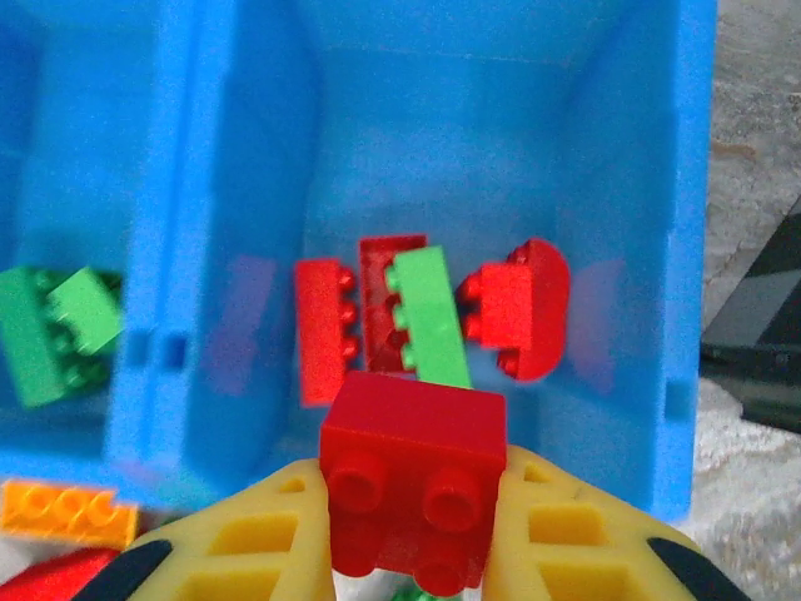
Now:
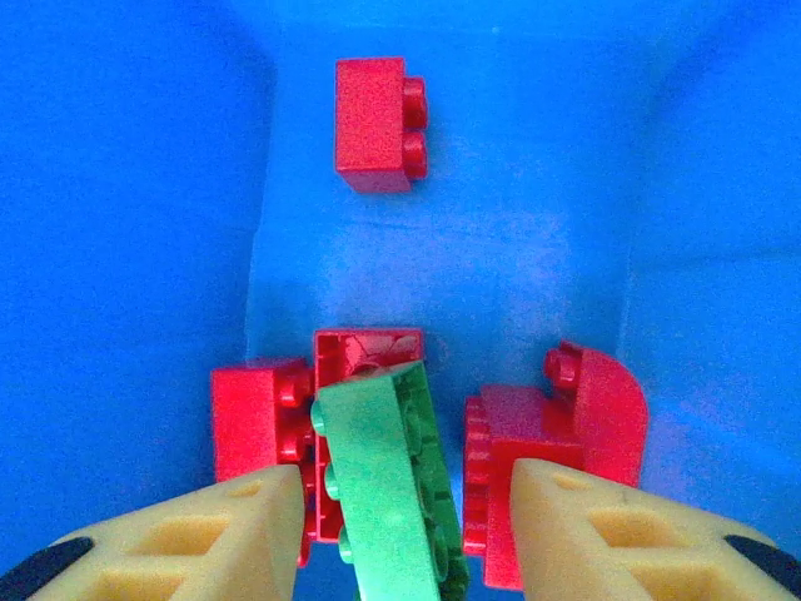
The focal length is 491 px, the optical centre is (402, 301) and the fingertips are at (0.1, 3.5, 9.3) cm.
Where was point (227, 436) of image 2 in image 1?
[307, 306]
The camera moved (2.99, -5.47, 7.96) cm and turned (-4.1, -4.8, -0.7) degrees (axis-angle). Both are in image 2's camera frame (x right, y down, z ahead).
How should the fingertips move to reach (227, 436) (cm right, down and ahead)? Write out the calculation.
Match in image 1: (307, 306)
Lens distortion: small
With the camera's turn undone = (307, 306) rotated by (4.1, 4.8, 0.7) degrees = (349, 270)
Shift in y = 270 - 436 = -166 px
Pixels from centre = 270 - 301 = -31 px
Depth = (focal length · move down - pixels from centre · move ahead) / shift = (491 · (-5.47) - (-31) · 7.96) / (-166) = (-2685.77 - (-246.76)) / (-166) = -2439.01 / (-166) = 14.7 cm
Right of the camera = (x - centre x) · depth / focal length = (227 - 402) · 14.7 / 491 = -5.2 cm
Down from the camera = (y - centre y) · depth / focal length = (436 - 301) · 14.7 / 491 = 4.0 cm
Offset = (right, down, depth) - fingertips = (-5.2, 4.0, 14.7) - (0.1, 3.5, 9.3) = (-5.3, 0.5, 5.4) cm
Would the fingertips close on that exact spot? no
